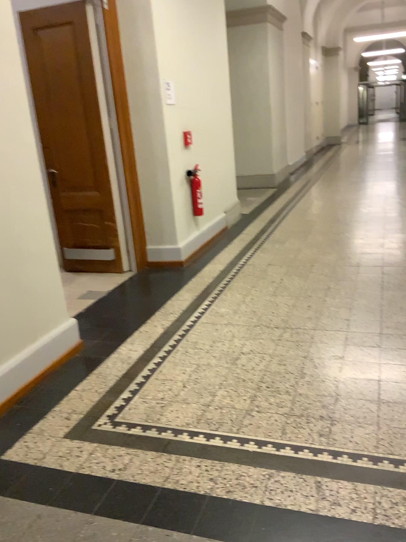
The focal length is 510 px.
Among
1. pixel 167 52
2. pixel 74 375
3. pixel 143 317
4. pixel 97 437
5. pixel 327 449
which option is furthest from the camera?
pixel 167 52

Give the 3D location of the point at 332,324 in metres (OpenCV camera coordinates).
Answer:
(0.85, 0.35, 3.36)

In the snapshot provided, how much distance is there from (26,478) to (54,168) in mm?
3345

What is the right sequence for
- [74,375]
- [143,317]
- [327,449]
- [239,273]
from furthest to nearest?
1. [239,273]
2. [143,317]
3. [74,375]
4. [327,449]

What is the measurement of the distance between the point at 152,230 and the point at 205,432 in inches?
114

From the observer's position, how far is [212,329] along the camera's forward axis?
3.44 meters

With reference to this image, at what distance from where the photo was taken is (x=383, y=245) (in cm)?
495

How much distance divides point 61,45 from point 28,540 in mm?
3931

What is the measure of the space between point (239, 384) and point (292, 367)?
0.34 m

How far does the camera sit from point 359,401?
2491mm

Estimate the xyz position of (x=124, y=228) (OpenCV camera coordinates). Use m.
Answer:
(-0.73, -0.40, 4.76)

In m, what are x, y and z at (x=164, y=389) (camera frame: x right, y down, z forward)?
(-0.21, 0.64, 2.76)

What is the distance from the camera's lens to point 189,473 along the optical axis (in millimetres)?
2096

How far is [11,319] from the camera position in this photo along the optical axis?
2.81m

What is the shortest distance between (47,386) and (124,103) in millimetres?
2788

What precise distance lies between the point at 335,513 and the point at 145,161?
3.66 metres

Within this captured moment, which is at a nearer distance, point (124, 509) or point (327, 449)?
point (124, 509)

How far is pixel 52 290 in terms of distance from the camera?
124 inches

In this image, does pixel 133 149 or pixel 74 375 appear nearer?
pixel 74 375

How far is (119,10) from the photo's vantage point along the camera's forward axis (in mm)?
4395

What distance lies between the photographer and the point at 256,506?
188 centimetres

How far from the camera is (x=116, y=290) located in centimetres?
439

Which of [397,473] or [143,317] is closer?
[397,473]
